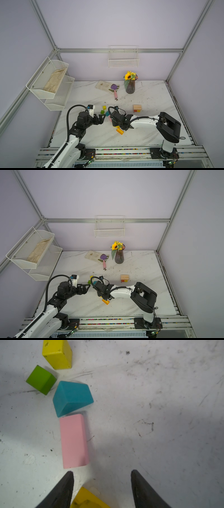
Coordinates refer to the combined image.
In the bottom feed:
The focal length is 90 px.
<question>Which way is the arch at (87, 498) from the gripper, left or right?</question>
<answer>left</answer>
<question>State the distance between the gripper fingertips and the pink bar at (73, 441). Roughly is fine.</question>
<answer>2 in</answer>
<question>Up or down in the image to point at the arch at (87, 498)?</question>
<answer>down</answer>
